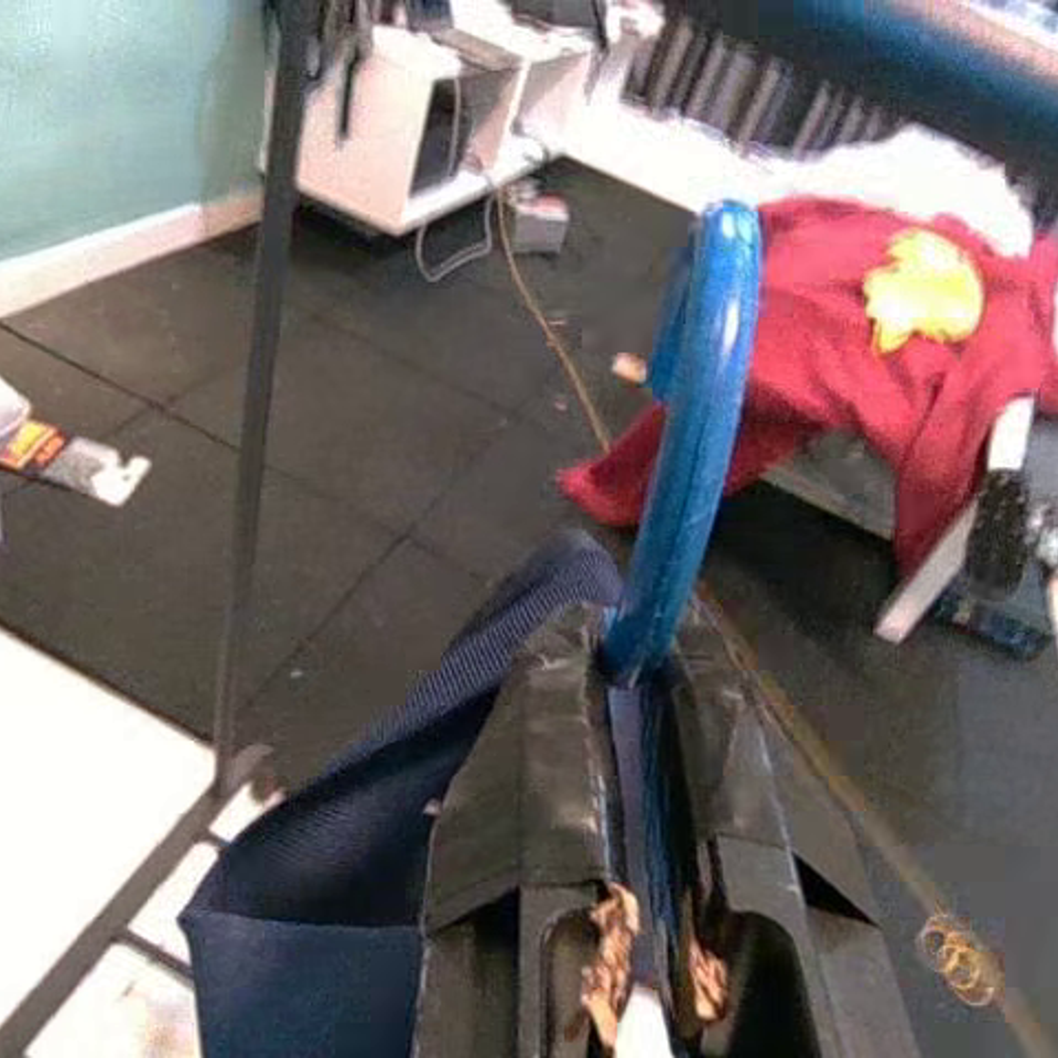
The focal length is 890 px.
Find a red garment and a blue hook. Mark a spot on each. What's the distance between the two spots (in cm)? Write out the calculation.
Red garment: pixel (924, 402), depth ≈ 121.3 cm
Blue hook: pixel (704, 340), depth ≈ 7.2 cm
Offset in the image plane ≈ 56.5 cm
Depth offset = 121.3 - 7.2 = 114.1 cm
Total distance = √(offset in the image plane² + depth offset²) = √(56.5² + 114.1²) = 127.3 cm
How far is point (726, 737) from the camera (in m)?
0.074
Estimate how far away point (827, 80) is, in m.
0.137
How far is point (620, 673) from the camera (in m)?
0.086
